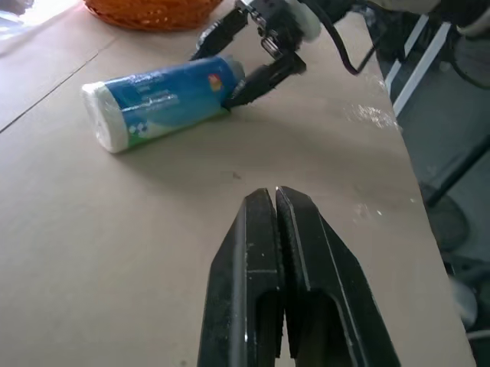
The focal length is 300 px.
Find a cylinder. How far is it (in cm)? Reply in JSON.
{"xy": [135, 108], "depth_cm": 23.8}
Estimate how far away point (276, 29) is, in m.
0.267
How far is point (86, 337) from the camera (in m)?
0.159
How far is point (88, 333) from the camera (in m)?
0.160
